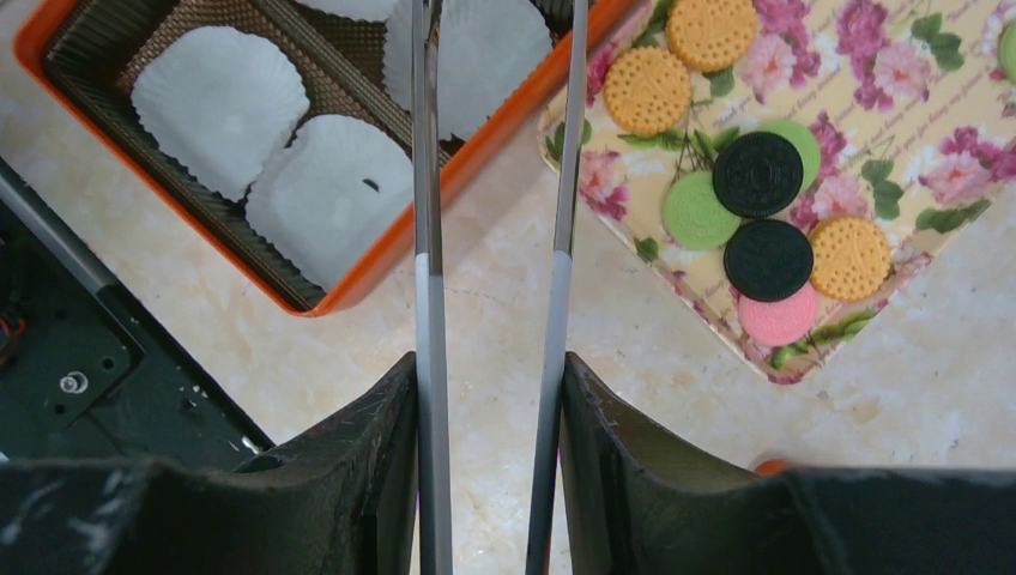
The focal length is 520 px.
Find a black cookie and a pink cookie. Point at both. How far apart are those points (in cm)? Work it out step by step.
Black cookie: pixel (760, 168), depth: about 27.7 cm
Pink cookie: pixel (778, 322), depth: about 29.7 cm
Difference in the image plane: about 8.7 cm
Depth difference = 29.7 - 27.7 = 2.0 cm
Straight-line distance = sqrt(difference in the image plane^2 + depth difference^2) = sqrt(8.7^2 + 2.0^2) = 8.9 cm
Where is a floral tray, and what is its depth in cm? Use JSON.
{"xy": [876, 71], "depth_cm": 29.2}
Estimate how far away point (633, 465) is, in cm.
7.1
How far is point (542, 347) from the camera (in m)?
0.310
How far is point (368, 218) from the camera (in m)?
0.301
